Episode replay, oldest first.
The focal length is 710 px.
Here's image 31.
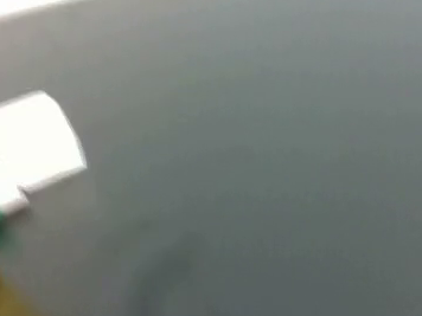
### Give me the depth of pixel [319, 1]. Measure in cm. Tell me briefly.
Somewhere near 38.7 centimetres.

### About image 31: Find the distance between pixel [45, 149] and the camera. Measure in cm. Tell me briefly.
Its depth is about 31.3 centimetres.

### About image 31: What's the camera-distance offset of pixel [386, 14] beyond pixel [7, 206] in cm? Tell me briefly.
It's 5.1 centimetres deeper.

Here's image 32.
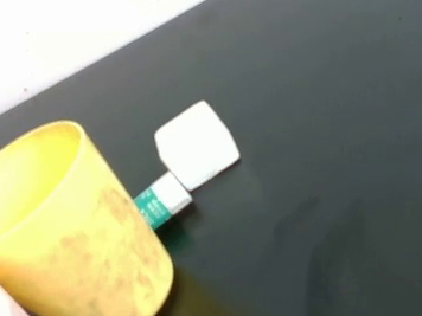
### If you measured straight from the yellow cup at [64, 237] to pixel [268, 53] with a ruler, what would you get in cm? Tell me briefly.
Around 18.1 centimetres, point to point.

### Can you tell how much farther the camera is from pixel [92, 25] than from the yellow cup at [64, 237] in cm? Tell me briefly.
That's about 27.8 centimetres.

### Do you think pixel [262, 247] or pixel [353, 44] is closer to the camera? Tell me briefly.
It's pixel [262, 247].

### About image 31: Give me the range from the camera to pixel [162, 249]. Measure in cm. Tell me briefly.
Close to 26.6 centimetres.

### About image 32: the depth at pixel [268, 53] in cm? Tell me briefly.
The depth is 38.4 centimetres.

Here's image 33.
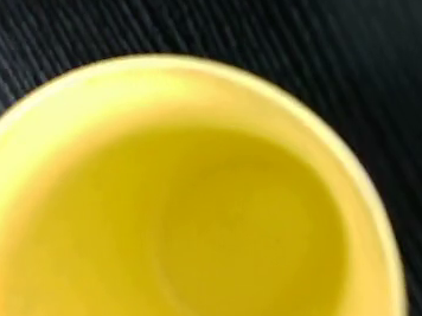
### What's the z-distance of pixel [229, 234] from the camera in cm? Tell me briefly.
Pixel [229, 234] sits about 20.5 centimetres away.

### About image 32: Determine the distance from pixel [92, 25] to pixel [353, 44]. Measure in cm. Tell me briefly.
About 23.7 centimetres, straight-line.

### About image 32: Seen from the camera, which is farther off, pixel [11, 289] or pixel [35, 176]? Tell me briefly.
That's pixel [35, 176].

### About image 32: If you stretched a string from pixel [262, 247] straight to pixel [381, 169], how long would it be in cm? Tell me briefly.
Straight line: 5.5 centimetres.

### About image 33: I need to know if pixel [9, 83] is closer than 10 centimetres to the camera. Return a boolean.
False

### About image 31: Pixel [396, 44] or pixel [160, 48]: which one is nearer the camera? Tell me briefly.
Pixel [396, 44], it seems.

